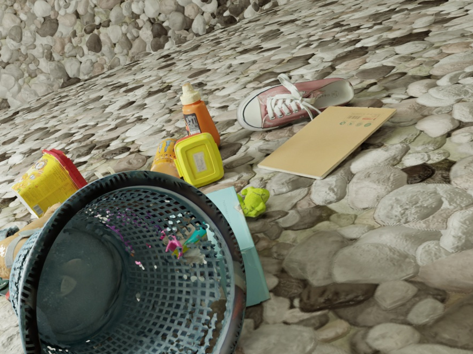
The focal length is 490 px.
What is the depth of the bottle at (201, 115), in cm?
102.2
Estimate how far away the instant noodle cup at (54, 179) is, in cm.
103.4
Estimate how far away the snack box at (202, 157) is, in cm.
90.8
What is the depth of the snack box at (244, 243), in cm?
61.6
